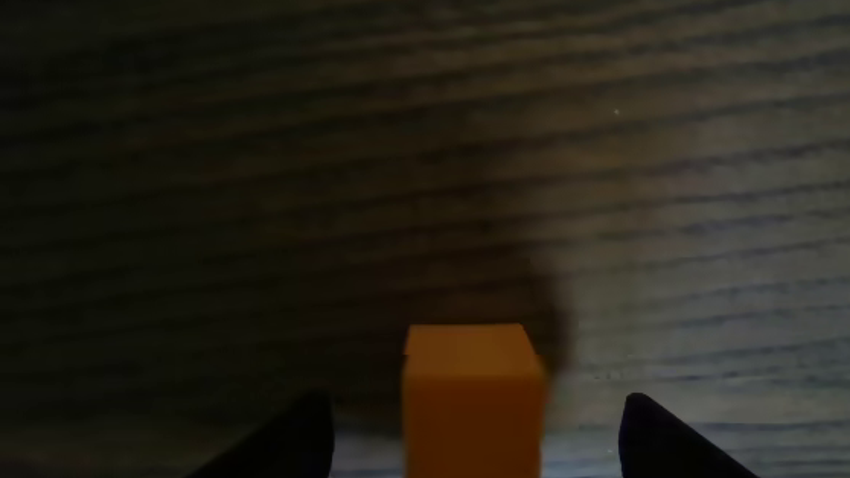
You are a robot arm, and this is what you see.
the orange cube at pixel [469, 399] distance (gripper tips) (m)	0.010
